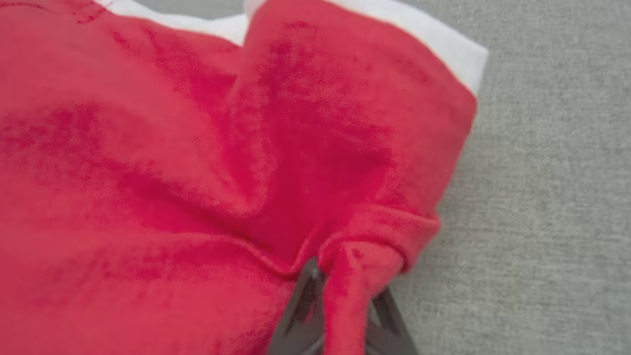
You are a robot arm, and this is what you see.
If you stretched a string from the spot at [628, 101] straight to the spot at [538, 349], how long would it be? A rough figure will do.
9 cm
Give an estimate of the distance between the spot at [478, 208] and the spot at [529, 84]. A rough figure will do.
6 cm
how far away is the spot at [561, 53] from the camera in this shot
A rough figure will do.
16 cm
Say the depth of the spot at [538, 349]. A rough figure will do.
9 cm
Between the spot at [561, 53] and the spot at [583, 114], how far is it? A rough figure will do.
4 cm
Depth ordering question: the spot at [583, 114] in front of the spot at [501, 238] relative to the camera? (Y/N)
N
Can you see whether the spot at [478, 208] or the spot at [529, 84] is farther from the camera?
the spot at [529, 84]
